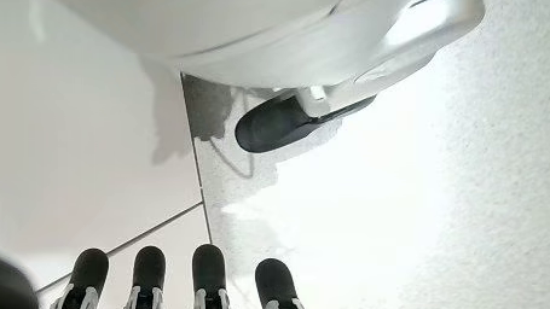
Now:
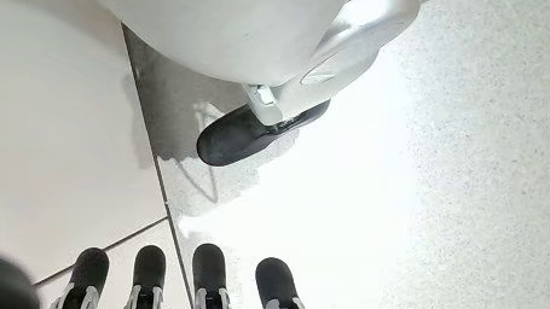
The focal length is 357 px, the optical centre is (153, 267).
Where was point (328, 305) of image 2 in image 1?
[358, 299]
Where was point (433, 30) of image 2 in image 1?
[493, 21]
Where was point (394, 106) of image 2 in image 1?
[447, 99]
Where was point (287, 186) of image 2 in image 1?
[326, 176]
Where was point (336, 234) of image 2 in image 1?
[373, 228]
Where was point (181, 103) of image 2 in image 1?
[223, 87]
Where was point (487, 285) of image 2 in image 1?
[527, 289]
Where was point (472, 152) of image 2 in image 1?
[524, 151]
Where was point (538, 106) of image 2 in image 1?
out of view
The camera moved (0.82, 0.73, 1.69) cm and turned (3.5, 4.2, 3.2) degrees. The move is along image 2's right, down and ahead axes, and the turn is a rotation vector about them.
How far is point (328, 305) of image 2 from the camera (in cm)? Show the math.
In image 1: (358, 299)
Lens distortion: small
With the camera's turn undone = (358, 299) rotated by (-3.5, -4.2, -3.2) degrees = (328, 309)
Parallax in y = 309 − 305 = 4 px, too small to triangulate
Estimated depth ≈ 55.6 cm
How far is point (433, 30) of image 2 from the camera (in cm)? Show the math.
In image 1: (493, 21)
Lens distortion: too large to triangulate
Estimated depth ≈ 42.2 cm
